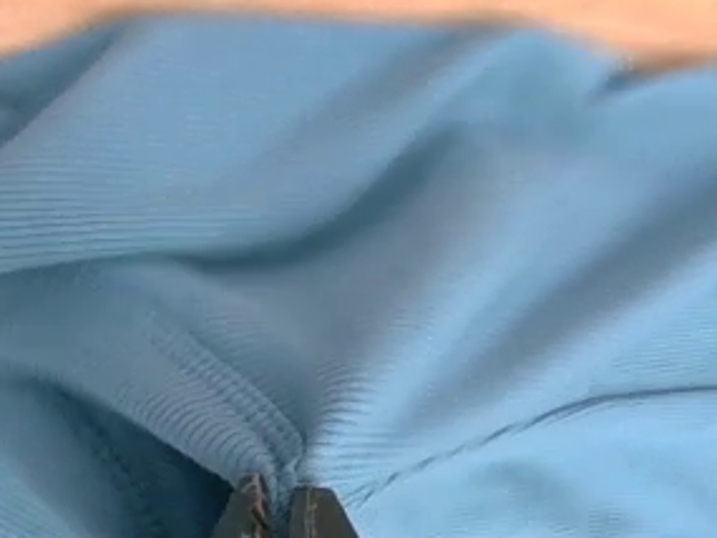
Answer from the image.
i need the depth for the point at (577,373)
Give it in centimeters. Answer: 25.3
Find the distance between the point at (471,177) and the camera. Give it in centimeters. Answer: 23.7
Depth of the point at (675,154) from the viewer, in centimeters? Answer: 27.6
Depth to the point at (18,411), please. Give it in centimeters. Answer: 19.3
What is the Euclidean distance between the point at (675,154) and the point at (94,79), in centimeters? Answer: 15.9
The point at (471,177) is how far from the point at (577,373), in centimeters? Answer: 5.8
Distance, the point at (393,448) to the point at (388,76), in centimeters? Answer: 8.5
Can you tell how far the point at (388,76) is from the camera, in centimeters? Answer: 23.2
